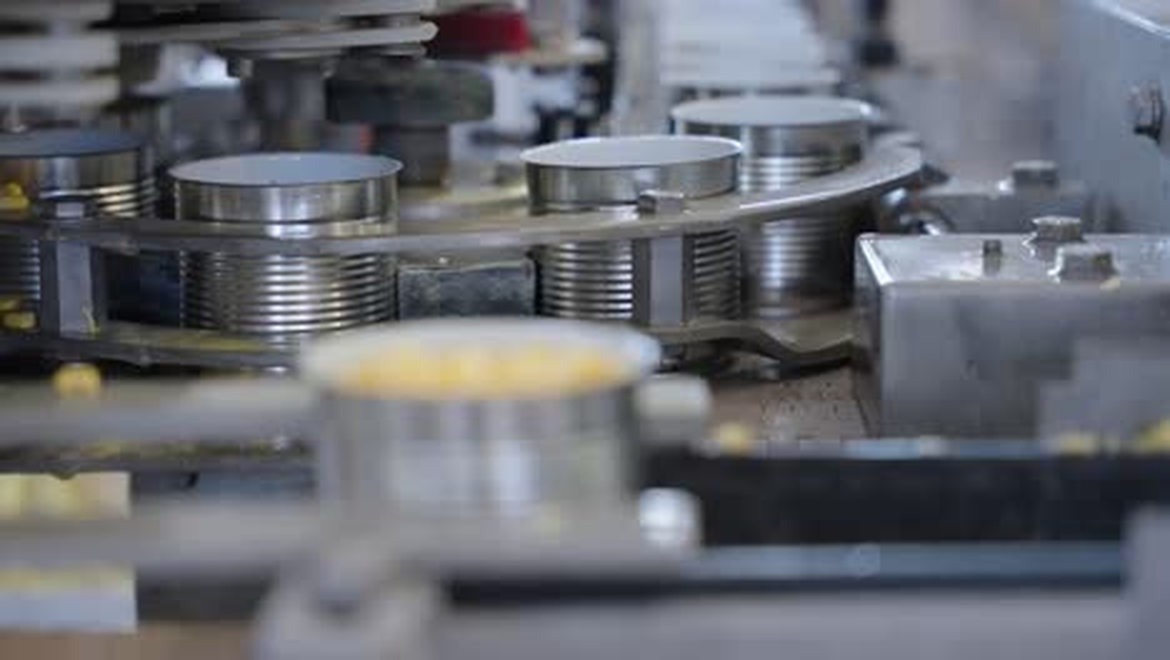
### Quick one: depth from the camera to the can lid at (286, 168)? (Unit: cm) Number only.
111.1

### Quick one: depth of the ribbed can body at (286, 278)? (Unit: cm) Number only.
102.6

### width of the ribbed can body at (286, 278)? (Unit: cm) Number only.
6.9

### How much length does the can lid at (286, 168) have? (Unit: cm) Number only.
8.2

